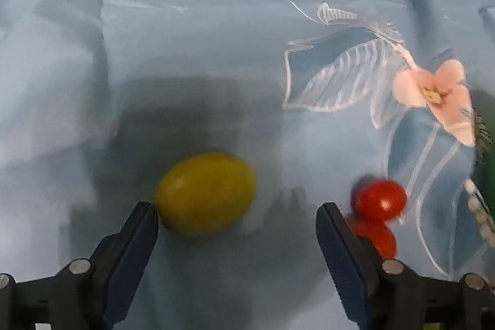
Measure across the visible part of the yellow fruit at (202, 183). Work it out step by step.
Actual size: about 3.2 cm
Opposite edges: (192, 156), (220, 229)
Apparent size = sqrt((220 - 192)^2 + (229 - 156)^2) = 78 px
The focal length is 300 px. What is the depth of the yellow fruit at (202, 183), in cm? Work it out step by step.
Depth = focal length * actual size / apparent size = 300 * 3.2 / 78 = 12.3 cm
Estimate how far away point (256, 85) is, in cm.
14.6
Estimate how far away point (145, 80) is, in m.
0.137
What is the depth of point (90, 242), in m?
0.113
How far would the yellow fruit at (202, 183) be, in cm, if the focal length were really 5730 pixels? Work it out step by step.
Depth = focal length * actual size / apparent size = 5730 * 3.2 / 78 = 235.1 cm
